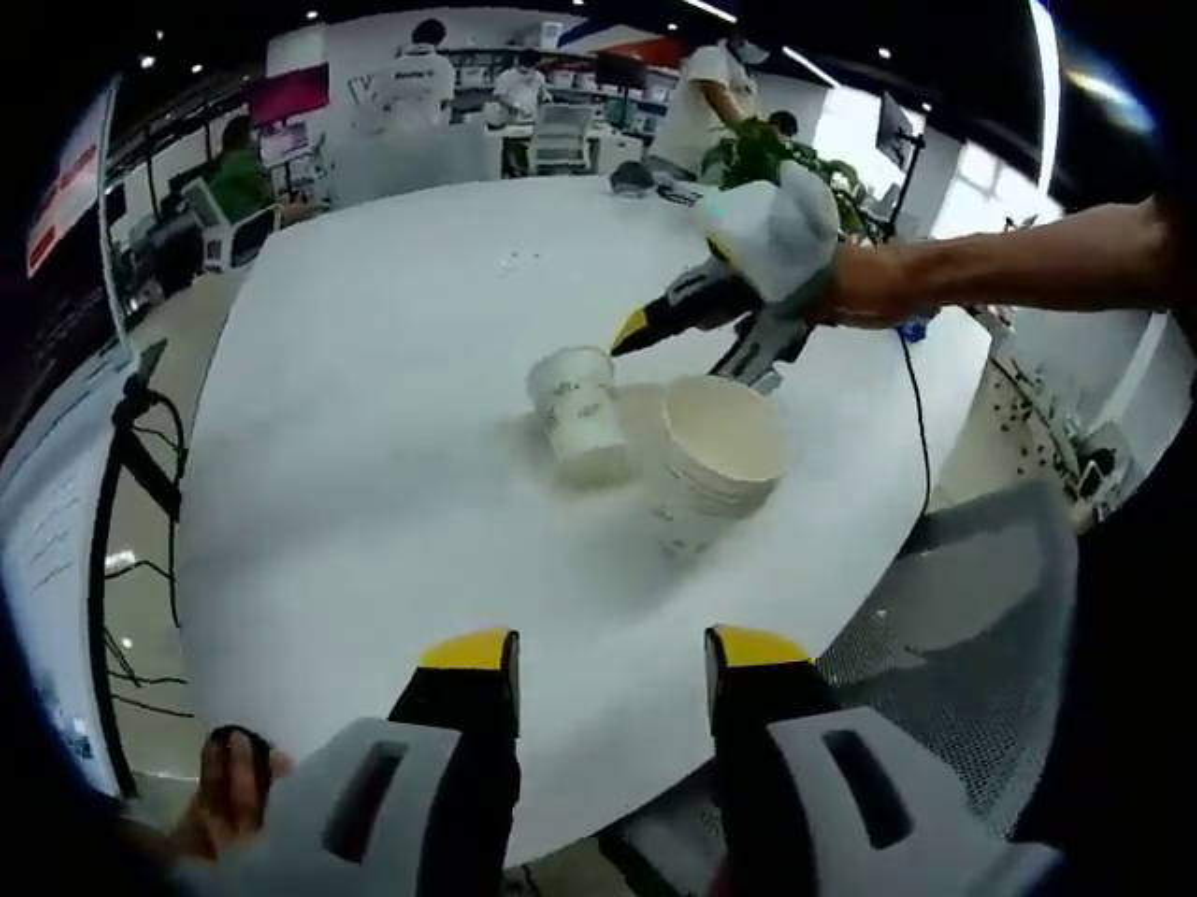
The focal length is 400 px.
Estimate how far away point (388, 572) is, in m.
0.226
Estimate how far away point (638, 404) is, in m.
0.363
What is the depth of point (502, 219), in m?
0.661
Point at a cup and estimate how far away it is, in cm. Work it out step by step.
Pixel: (571, 384)
Edge pixels: (565, 350), (590, 486)
Apparent size = √((590 - 565)² + (486 - 350)²) = 138 px
Actual size ≈ 10.3 cm
Depth = focal length · actual size / apparent size = 400 · 10.3 / 138 = 29.9 cm
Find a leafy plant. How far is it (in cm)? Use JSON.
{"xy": [754, 150], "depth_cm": 59.3}
